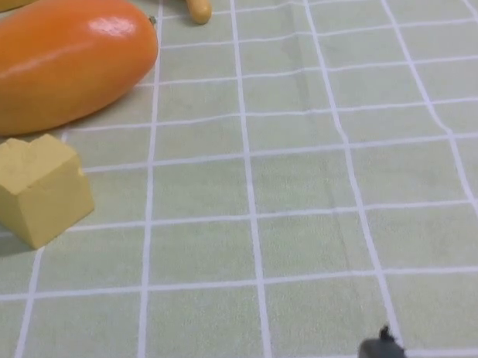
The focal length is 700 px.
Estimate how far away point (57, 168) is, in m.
0.309
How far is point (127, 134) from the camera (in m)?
0.378
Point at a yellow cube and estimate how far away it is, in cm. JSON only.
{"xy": [29, 172], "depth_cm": 30.8}
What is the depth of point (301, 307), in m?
0.282
